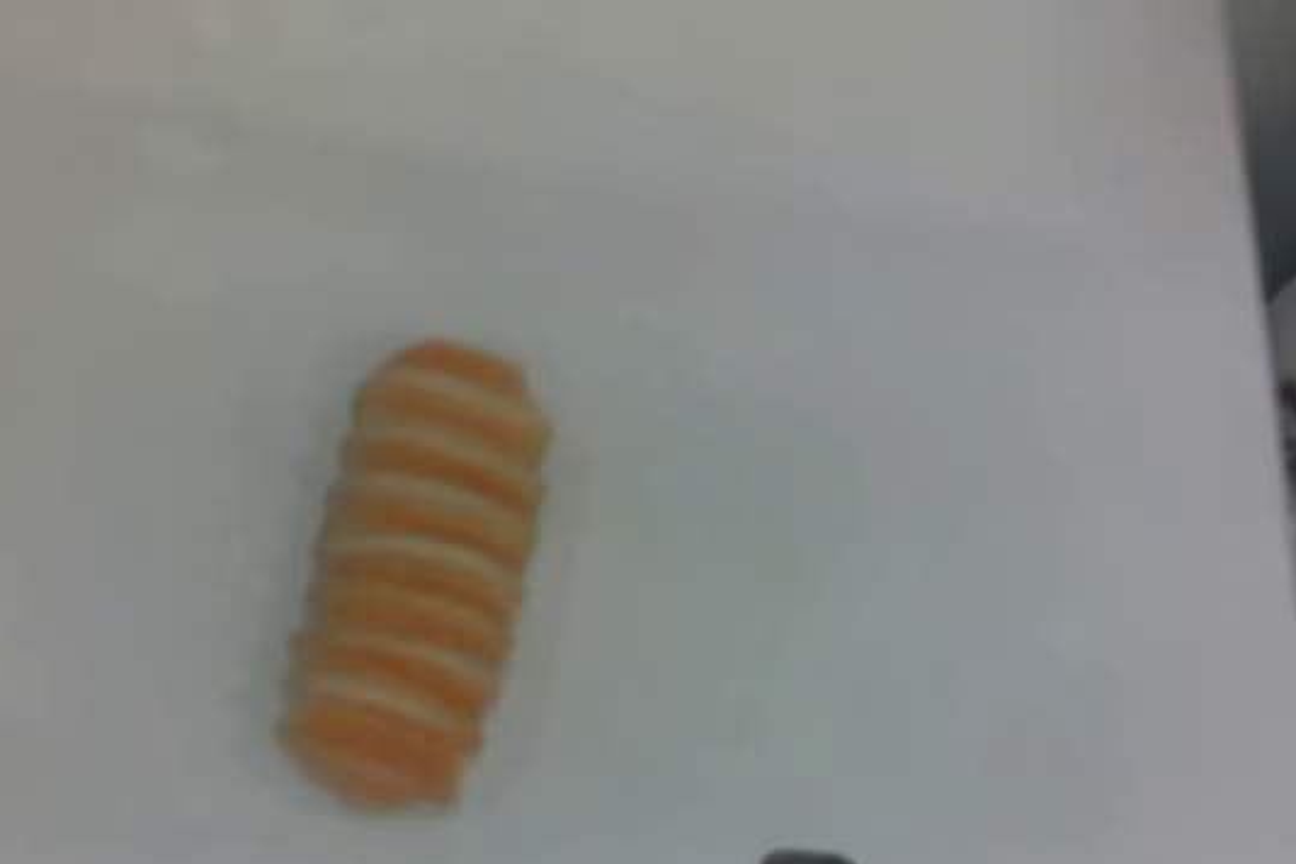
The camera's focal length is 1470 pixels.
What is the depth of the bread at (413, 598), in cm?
44.9
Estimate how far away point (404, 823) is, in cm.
43.3
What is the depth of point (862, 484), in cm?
49.4
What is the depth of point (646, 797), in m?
0.45
